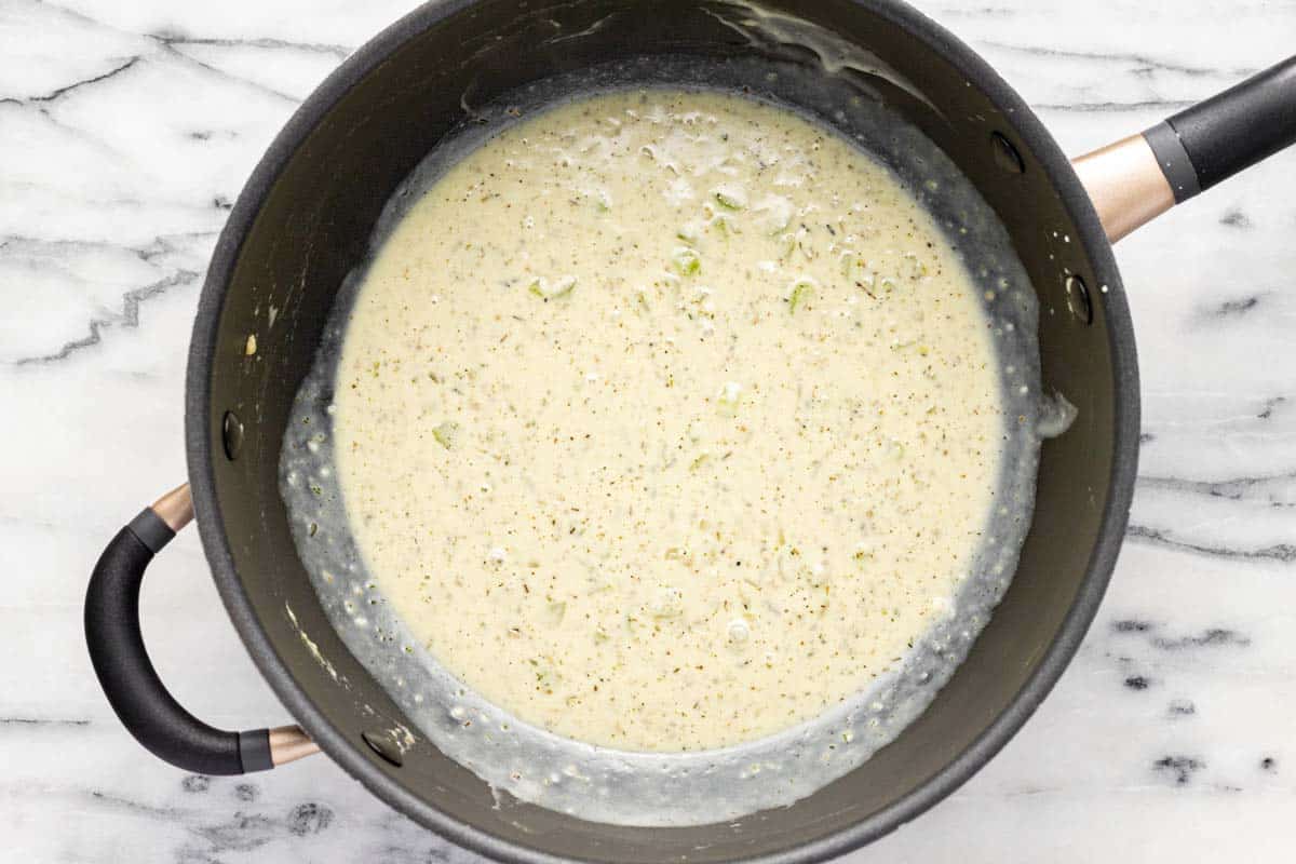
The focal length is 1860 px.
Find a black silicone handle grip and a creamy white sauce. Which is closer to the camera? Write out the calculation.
Black silicone handle grip: pixel (140, 673), depth ~ 51.8 cm
Creamy white sauce: pixel (680, 443), depth ~ 57.3 cm
Compare the depths: 51.8 < 57.3
Closer to the camera: black silicone handle grip
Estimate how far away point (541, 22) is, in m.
0.56
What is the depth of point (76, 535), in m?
0.59
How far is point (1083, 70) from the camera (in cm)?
57.7
